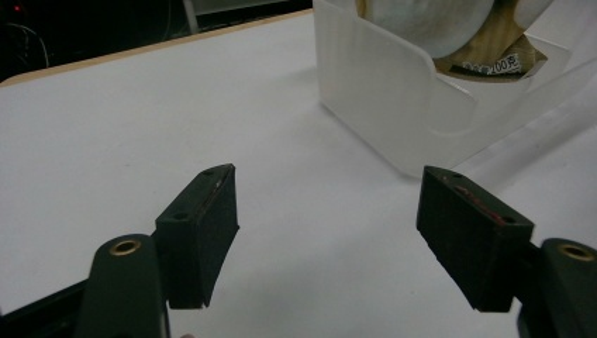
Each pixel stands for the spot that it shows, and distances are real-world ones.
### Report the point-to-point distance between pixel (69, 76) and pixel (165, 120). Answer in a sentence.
That's roughly 143 millimetres.

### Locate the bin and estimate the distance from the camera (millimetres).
(380, 85), 194 millimetres

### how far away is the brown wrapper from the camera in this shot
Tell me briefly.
Looks like 194 millimetres.

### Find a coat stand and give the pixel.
No coat stand in view, so I can't say.

